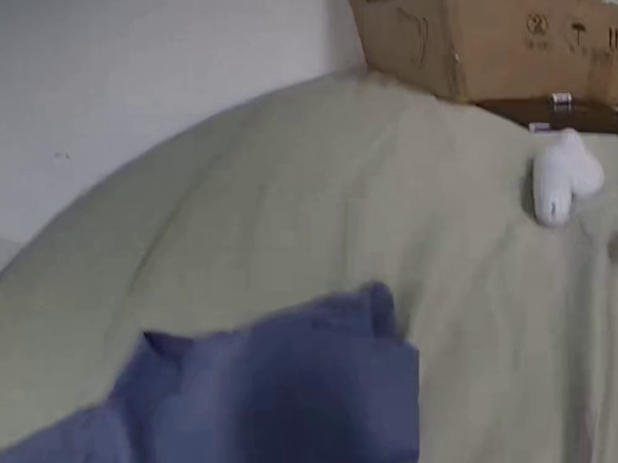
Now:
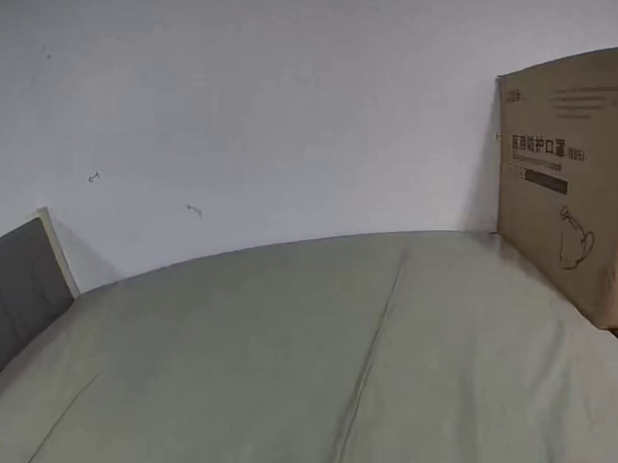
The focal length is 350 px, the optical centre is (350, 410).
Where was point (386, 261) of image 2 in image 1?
[236, 122]
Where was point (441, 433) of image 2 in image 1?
[232, 230]
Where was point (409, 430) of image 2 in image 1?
[204, 240]
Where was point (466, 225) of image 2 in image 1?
[329, 69]
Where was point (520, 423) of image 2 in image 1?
[323, 194]
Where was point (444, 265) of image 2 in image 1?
[293, 104]
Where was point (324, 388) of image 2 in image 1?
[144, 241]
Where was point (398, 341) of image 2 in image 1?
[218, 177]
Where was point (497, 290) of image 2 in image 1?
[340, 105]
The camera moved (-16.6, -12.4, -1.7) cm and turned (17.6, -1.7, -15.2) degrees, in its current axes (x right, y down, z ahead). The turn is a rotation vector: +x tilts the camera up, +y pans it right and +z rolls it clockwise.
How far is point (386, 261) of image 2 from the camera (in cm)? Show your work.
Same point in image 1: (236, 122)
Lens distortion: too large to triangulate
Estimated depth: about 76.2 cm
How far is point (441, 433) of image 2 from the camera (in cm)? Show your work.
Same point in image 1: (232, 230)
Lens distortion: too large to triangulate
Estimated depth: about 36.4 cm
